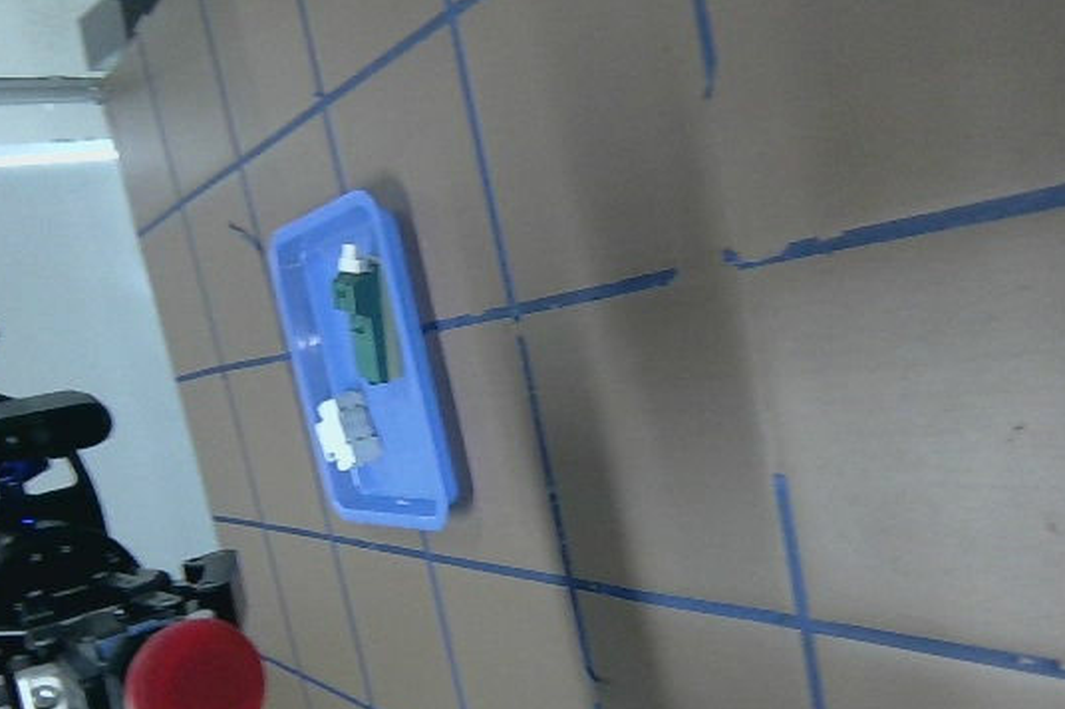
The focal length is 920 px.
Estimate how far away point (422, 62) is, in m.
0.759
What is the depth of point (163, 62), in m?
1.121
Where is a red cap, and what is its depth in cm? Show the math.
Location: (193, 678)
Endpoints: (126, 690), (263, 690)
Size in pixels = 263 - 126 = 137 px
Real size: about 4.8 cm
Depth = focal length * real size / size in pixels = 920 * 4.8 / 137 = 32.2 cm
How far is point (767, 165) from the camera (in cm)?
53.5
